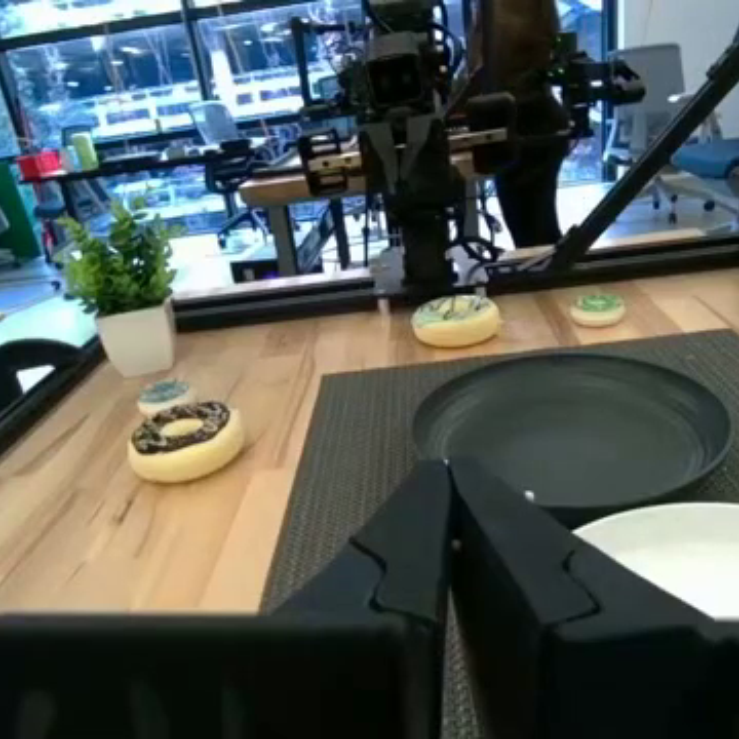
### Which horizontal direction in the frame should the gripper slide to line up with the white donut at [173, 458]?
Left.

### Would going 70 centimeters forward leave the gripper's fingertips short of the white donut?
No.

